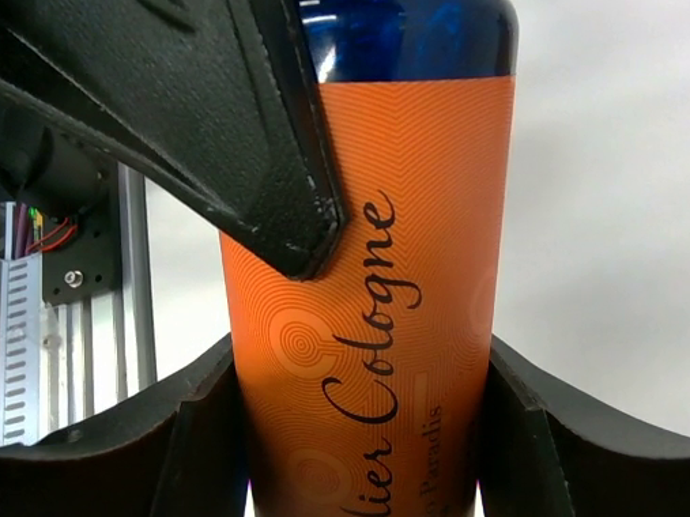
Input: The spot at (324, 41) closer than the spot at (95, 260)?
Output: yes
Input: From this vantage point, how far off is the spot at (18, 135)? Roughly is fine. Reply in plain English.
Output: Maybe 36 cm.
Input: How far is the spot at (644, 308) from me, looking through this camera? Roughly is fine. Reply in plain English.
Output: The camera is 33 cm from the spot at (644, 308).
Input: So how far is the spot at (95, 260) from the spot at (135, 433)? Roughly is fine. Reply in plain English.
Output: That's roughly 40 cm.
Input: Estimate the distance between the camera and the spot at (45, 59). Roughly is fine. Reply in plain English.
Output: I'd estimate 8 cm.
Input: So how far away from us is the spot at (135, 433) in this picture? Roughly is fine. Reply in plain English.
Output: I'd estimate 8 cm.
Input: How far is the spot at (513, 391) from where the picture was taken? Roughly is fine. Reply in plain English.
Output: 9 cm from the camera.
